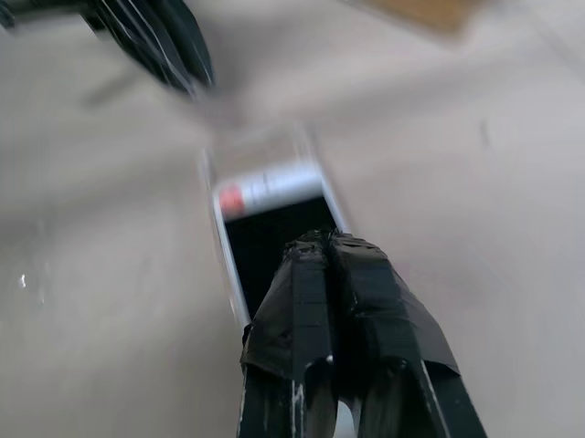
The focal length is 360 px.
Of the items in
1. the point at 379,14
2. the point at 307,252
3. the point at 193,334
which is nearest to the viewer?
the point at 307,252

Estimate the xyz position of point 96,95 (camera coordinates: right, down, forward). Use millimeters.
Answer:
(-110, -71, 205)

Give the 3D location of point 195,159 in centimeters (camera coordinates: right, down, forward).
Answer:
(-4.8, -3.1, 18.6)

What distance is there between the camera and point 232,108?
198 mm

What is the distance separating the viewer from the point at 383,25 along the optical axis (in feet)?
0.75

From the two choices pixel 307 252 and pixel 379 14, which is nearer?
pixel 307 252

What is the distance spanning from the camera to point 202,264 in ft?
0.54

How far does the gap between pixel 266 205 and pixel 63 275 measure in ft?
0.32

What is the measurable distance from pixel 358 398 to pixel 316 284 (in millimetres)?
21

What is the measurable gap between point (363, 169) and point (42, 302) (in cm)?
16.0

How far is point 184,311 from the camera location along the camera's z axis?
153 millimetres

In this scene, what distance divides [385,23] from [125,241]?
20.3cm

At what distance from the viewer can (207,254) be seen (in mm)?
165

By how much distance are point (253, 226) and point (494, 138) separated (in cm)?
13.2

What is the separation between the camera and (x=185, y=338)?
0.15 m

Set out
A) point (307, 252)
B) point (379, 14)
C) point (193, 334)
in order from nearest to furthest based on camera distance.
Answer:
point (307, 252), point (193, 334), point (379, 14)

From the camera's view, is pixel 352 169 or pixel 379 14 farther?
pixel 379 14

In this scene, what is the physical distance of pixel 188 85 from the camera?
0.17 meters

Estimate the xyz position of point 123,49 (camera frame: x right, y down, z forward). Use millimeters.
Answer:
(-78, -81, 171)

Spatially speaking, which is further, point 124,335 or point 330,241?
point 124,335

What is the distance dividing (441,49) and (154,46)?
0.542 ft

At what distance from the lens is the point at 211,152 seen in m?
0.19

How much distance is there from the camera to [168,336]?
0.486 feet
